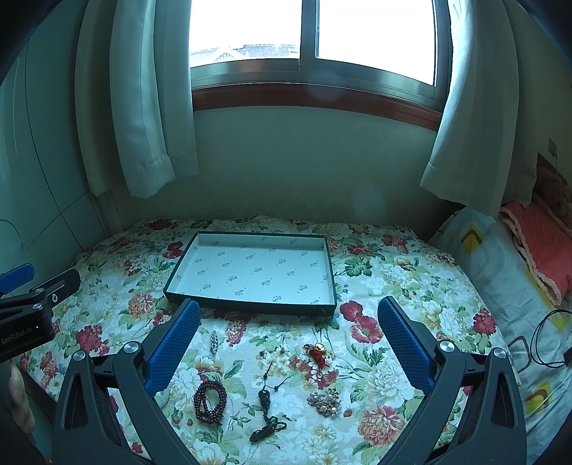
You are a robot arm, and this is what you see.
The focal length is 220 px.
Camera-to-surface at (118, 182) range? Answer in meters. Digits only. 0.577
Camera-to-surface at (416, 190) range? Answer in meters. Digits only. 0.695
Camera-to-surface at (122, 312) range? Answer in meters. Digits only. 0.353
Camera-to-surface at (232, 383) range? Answer in meters. Digits only. 0.275
Camera-to-surface at (472, 212) range? Answer in meters. Digits only. 0.536
Camera-to-surface at (226, 118) range? Answer in meters. Digits only. 0.563
